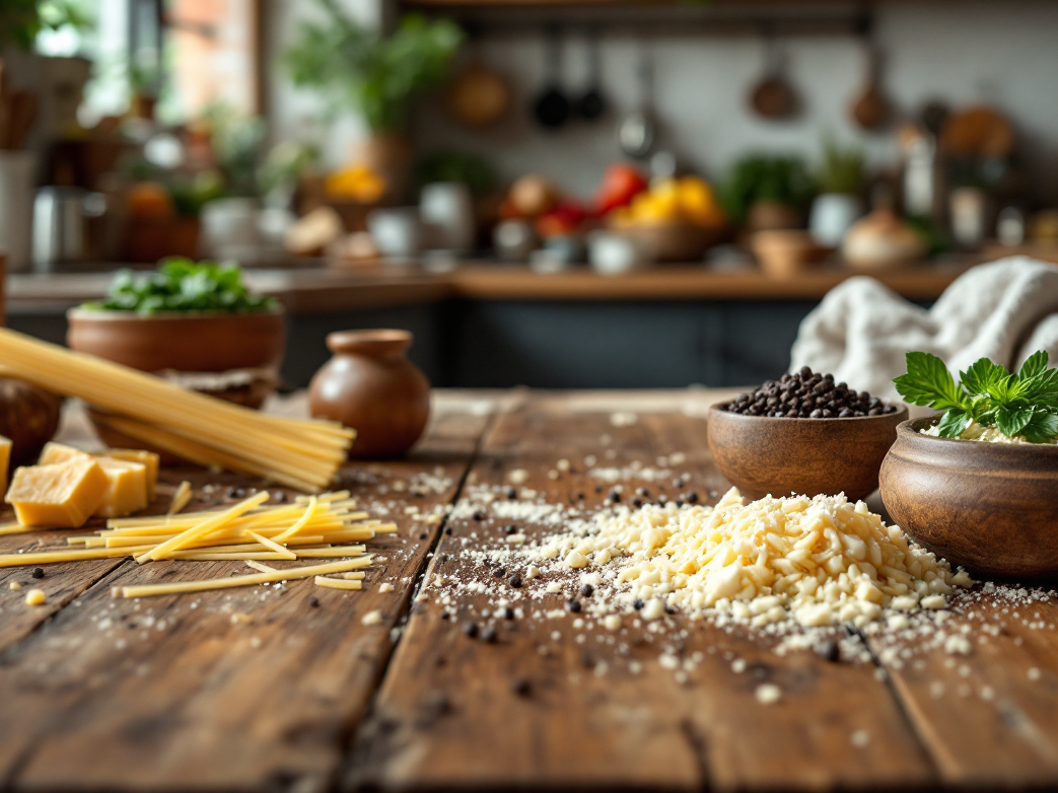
Please, the length of the bowl of black peppercorns located at x=802, y=437?
About 0.098m
How much does the pile of grated cheese located at x=758, y=559 measure along its longest side?
About 0.205m
Sanity check: how long is the bowl of green herbs located at x=186, y=327 really?
About 0.145m
Okay, the bowl of black peppercorns located at x=802, y=437 versus the bowl of green herbs located at x=186, y=327: which one's closer to the camera?
The bowl of black peppercorns
